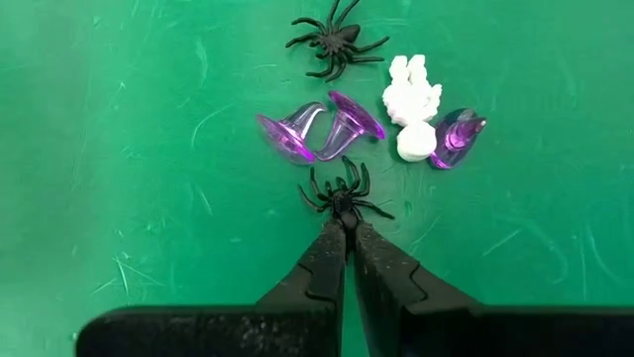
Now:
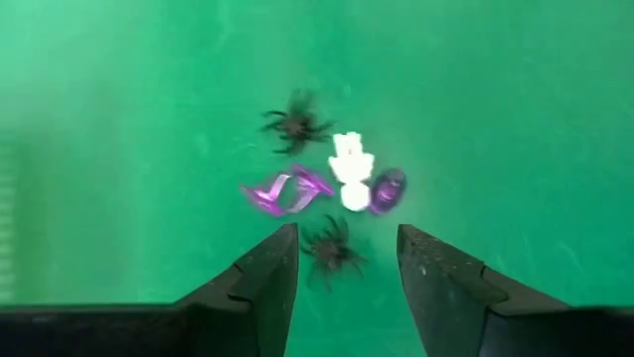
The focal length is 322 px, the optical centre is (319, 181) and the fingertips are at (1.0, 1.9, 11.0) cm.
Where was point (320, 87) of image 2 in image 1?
out of view
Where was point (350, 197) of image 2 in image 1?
[408, 141]
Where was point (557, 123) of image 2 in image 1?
out of view
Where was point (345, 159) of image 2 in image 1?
[404, 91]
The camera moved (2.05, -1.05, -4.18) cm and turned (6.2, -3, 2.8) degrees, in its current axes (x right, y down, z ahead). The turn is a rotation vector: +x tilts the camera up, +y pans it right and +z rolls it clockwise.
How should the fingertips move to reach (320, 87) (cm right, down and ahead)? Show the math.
Same point in image 1: out of view, so can't triangulate
Depth: about 16.3 cm
Right of the camera = (x - centre x) * depth / focal length = (320 - 319) * 16.3 / 322 = 0.1 cm
Down from the camera = (y - centre y) * depth / focal length = (87 - 181) * 16.3 / 322 = -4.8 cm
Offset = (right, down, depth) - fingertips = (0.1, -4.8, 16.3) - (1.0, 1.9, 11.0) = (-0.9, -6.7, 5.3) cm
Between the fingers? no
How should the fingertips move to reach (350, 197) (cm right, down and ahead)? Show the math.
Same point in image 1: (408, 141)
Lens distortion: small
Without the rotation = (408, 141) rotated by (-6.2, 3, -2.8) degrees = (424, 171)
Shift in x = 424 - 350 = 74 px
Pixels from centre = 424 - 319 = 105 px
Depth = (focal length * move right - pixels from centre * move ahead) / shift = (322 * 2.05 - 105 * (-4.18)) / 74 = (660.1 - (-438.9)) / 74 = 1099 / 74 = 14.9 cm
Right of the camera = (x - centre x) * depth / focal length = (350 - 319) * 14.9 / 322 = 1.4 cm
Down from the camera = (y - centre y) * depth / focal length = (197 - 181) * 14.9 / 322 = 0.7 cm
Offset = (right, down, depth) - fingertips = (1.4, 0.7, 14.9) - (1.0, 1.9, 11.0) = (0.4, -1.2, 3.9) cm
Between the fingers? no
